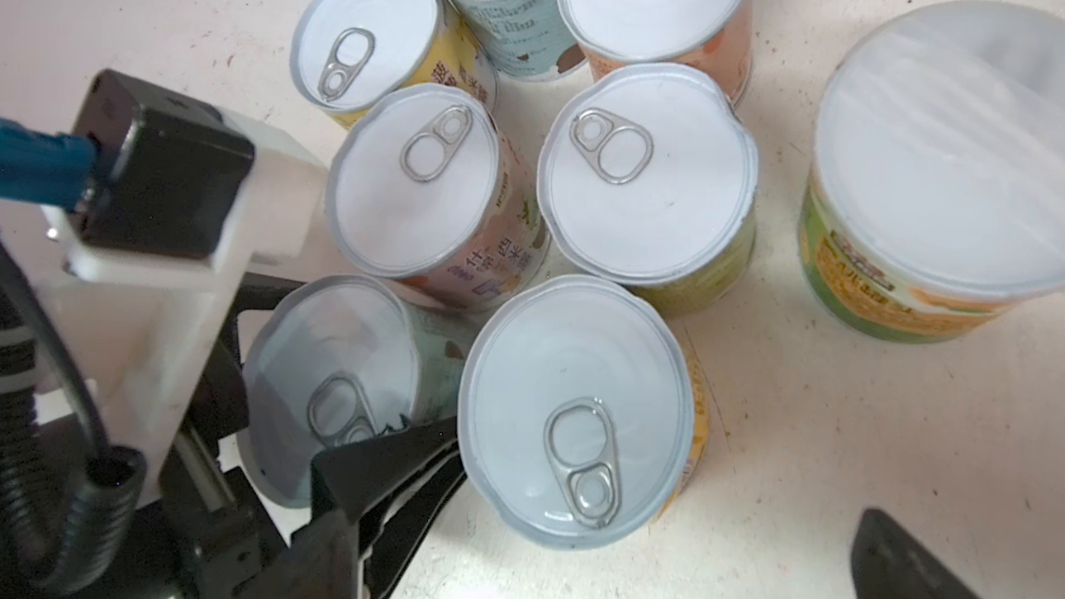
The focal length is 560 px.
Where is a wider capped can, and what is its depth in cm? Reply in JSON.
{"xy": [983, 162], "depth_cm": 13.5}
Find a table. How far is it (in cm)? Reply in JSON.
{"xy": [1035, 461], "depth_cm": 18.4}
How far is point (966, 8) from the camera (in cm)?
14.8
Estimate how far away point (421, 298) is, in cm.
22.4
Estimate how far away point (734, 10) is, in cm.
19.6
